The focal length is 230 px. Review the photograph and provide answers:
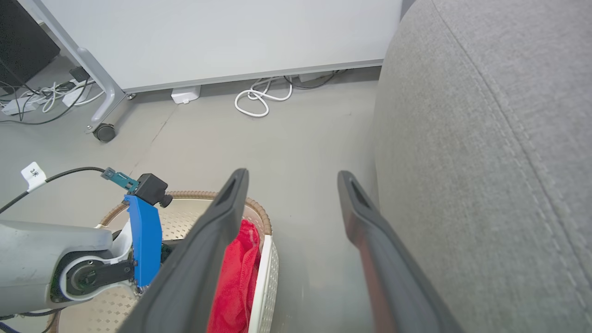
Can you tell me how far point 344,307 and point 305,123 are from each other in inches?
17.56

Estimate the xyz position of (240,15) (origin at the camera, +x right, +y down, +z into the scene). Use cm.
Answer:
(-13.6, -37.8, 56.6)

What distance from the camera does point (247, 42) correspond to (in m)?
0.62

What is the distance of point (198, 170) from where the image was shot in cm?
60.0

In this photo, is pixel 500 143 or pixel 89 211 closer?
pixel 500 143

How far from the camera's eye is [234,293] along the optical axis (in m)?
0.29

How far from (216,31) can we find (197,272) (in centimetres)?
69.3

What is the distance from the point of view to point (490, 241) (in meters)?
0.11

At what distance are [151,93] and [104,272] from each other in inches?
34.82

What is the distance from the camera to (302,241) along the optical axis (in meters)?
0.44

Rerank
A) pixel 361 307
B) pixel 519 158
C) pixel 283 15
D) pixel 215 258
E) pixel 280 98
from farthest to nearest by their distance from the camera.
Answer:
pixel 280 98 > pixel 283 15 > pixel 361 307 > pixel 519 158 > pixel 215 258

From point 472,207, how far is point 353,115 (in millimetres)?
531

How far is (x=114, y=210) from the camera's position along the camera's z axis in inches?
14.10

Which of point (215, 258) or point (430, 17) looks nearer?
point (215, 258)

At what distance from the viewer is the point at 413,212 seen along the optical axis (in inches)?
7.03

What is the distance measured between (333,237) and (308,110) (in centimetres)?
37.9

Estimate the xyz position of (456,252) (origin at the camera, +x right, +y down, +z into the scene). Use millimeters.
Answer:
(91, 49, 124)

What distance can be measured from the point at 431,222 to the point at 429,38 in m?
0.17

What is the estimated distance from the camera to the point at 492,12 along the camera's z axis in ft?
0.55

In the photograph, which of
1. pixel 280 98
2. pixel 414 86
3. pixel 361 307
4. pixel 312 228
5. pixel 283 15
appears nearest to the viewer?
pixel 414 86

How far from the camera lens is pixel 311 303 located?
376mm

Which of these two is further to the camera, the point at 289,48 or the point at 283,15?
the point at 289,48

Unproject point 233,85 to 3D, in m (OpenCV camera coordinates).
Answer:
(-0.220, -0.287, 0.813)
